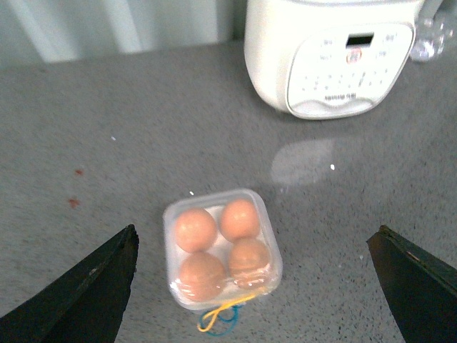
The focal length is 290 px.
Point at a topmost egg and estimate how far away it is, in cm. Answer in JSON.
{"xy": [238, 217], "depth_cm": 26.9}
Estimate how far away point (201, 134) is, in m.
0.417
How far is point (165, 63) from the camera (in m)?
0.539
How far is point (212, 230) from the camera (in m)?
0.267
